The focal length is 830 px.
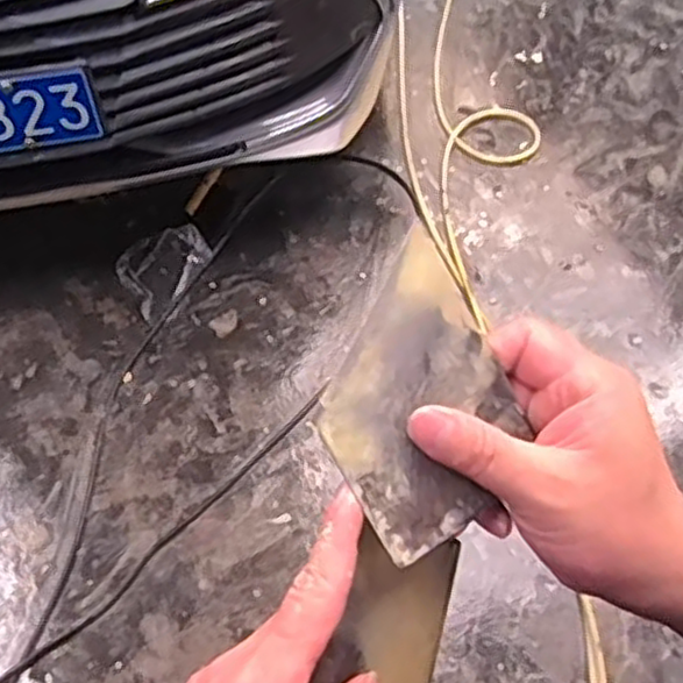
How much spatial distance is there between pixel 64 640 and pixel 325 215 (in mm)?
944

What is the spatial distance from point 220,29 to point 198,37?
0.036 m

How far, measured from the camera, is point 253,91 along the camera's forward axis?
1431mm

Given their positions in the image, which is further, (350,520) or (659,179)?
(659,179)

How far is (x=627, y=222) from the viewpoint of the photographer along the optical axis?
5.865 feet

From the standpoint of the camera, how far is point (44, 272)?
5.537ft

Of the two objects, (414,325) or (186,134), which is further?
(186,134)

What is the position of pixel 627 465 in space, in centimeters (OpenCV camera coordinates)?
(10.3, 4.5, 29.6)

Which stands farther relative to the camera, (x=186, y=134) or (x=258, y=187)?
(x=258, y=187)

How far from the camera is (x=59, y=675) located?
1315mm

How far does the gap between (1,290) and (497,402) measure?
153.8cm

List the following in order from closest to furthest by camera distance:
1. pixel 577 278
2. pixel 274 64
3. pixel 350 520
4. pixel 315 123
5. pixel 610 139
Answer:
pixel 350 520 → pixel 274 64 → pixel 315 123 → pixel 577 278 → pixel 610 139

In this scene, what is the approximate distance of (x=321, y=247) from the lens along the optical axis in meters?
1.696

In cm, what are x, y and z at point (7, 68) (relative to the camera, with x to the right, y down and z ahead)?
(-47.5, -38.8, 118.7)

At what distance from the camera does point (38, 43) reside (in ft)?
3.849

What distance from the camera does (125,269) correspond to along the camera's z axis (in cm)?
165.2

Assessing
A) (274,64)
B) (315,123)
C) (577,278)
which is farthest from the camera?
(577,278)

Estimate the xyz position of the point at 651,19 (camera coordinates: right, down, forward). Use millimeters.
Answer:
(772, -804, 2076)

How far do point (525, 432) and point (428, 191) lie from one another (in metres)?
1.510

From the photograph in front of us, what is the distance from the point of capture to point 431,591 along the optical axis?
1.131 ft

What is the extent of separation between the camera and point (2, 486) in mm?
1452

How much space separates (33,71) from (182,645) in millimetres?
908

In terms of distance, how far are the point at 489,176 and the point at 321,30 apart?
0.561 meters
